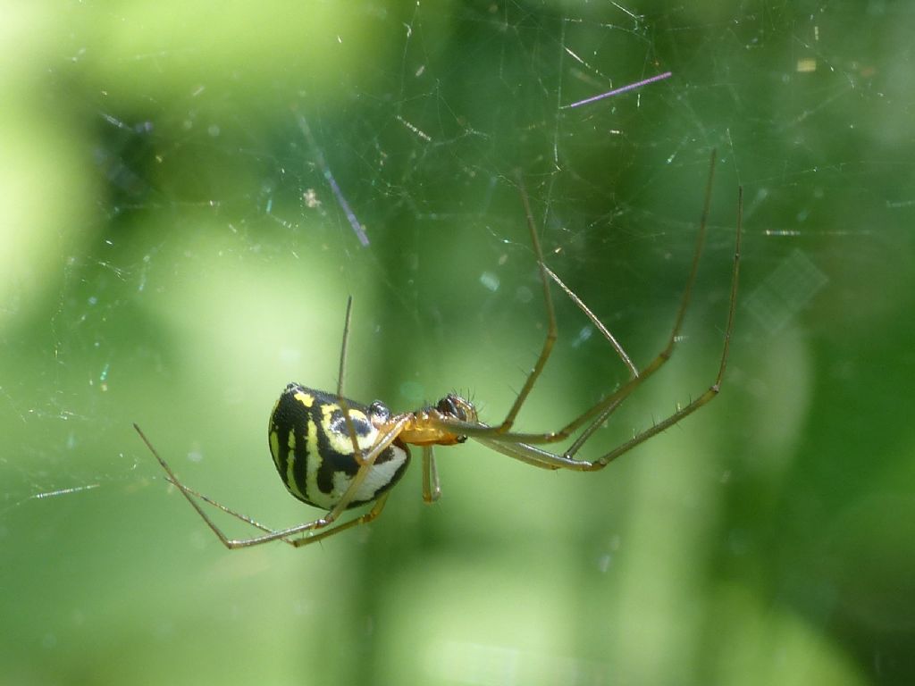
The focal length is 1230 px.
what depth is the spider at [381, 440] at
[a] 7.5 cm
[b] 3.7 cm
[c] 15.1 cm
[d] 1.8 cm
[b] 3.7 cm
